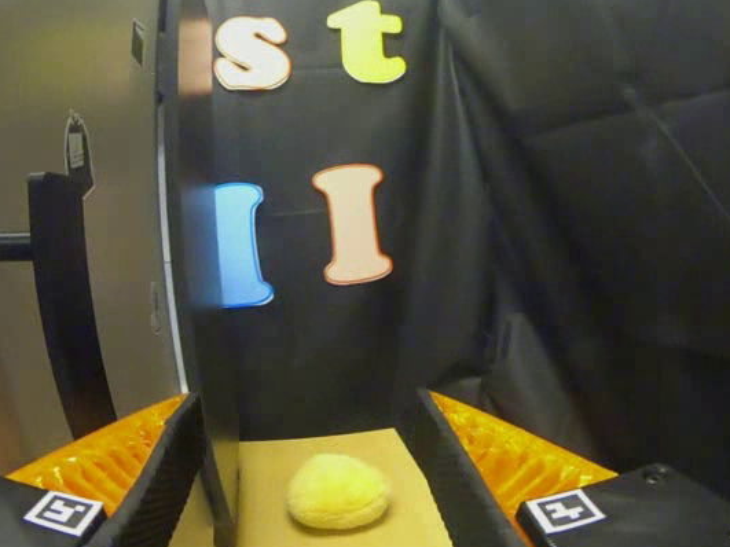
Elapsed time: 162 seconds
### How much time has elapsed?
162 seconds have elapsed.

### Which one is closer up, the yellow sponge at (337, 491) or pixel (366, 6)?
The yellow sponge at (337, 491).

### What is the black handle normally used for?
Pulling something open or shut

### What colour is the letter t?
Yellow-green

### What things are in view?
A fuzzy rounded object, four cut-out letters, dark fabric, a door or panel with a black handle, and gripper fingers are in view.

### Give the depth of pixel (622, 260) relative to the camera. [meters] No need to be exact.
Approximately 0.62 meters.

